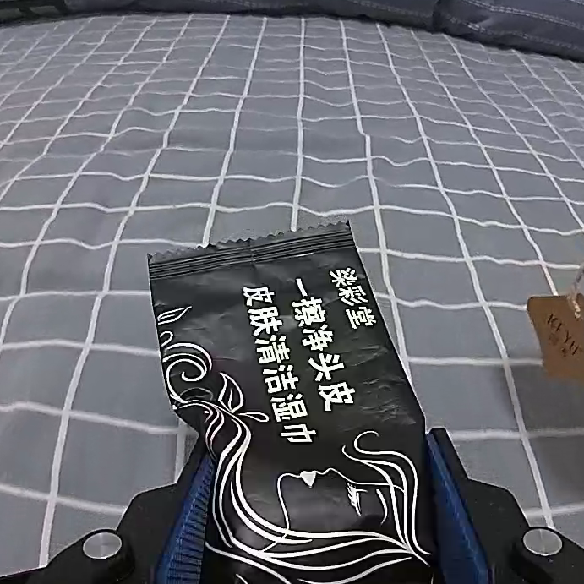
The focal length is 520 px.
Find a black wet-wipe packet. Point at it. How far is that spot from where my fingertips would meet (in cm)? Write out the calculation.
Where the fingertips would meet: at (318, 460), depth ≈ 13.1 cm
Black wet-wipe packet: at (280, 362), depth ≈ 12.7 cm
Forward = object depth − fingertip depth = 12.7 − 13.1 = -0.4 cm
Right of the fingertips ≈ -0.9 cm
Down from the fingertips ≈ -2.6 cm
Distance = √(forward² + right² + down²) = √((-0.4)² + (-0.9)² + (-2.6)²) = 2.8 cm
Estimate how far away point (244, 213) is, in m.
0.30
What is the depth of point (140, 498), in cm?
8.9
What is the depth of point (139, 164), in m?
0.33
